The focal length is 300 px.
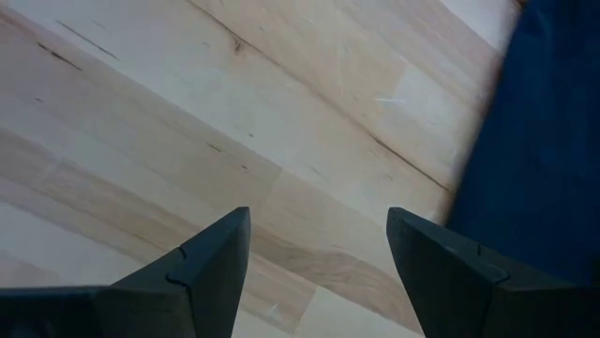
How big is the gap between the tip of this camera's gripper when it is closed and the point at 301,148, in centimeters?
5.6

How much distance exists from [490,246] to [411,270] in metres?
0.122

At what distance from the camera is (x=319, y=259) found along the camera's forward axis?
0.158 meters

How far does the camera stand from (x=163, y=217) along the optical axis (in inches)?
5.44

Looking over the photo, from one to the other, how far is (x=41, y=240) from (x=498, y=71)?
257mm

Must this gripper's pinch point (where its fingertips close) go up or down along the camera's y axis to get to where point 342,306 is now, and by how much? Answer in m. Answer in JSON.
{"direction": "down", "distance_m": 0.054}

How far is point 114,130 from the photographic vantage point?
0.133m

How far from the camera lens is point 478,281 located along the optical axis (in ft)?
0.211

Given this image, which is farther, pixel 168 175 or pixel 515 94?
pixel 515 94

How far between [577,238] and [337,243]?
6.43 inches

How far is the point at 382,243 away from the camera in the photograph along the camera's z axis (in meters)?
0.168

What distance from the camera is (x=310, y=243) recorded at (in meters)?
0.157

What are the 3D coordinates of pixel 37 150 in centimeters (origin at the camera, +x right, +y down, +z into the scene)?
(-10.9, -0.8, 12.6)

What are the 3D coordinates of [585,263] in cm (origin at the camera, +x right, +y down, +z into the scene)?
(18.6, 6.1, 19.6)

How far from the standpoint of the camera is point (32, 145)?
12.5 cm

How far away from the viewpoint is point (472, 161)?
182 millimetres

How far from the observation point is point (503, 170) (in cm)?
18.4

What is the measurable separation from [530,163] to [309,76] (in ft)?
0.487

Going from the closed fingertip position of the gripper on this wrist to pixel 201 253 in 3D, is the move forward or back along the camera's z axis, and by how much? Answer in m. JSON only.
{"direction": "back", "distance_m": 0.041}

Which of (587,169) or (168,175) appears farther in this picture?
(587,169)

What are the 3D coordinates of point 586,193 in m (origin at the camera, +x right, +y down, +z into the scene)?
(0.187, 0.016, 0.197)

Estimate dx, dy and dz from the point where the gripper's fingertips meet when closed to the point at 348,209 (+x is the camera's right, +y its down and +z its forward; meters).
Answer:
(0.016, 0.003, 0.054)

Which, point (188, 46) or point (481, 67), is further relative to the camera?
point (481, 67)

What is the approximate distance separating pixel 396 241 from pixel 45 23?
16.5 centimetres

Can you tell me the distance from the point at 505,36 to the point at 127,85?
21.9 centimetres
